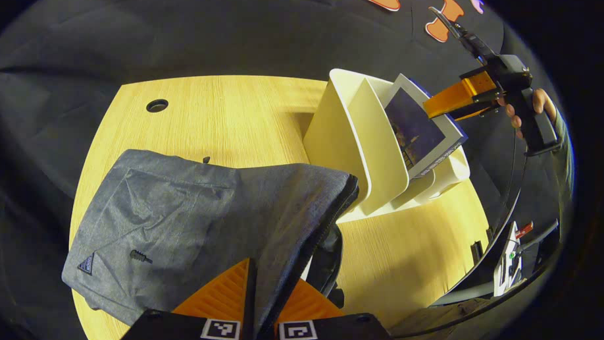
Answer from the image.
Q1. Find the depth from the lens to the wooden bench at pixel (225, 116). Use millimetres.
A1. 464 millimetres

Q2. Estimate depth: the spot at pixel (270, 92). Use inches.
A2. 22.3 inches

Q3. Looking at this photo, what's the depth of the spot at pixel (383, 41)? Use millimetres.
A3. 522 millimetres

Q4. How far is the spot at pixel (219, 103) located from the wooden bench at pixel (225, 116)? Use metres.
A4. 0.058 metres

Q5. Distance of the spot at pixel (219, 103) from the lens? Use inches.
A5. 19.1 inches

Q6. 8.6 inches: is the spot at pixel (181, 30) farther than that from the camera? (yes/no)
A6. yes

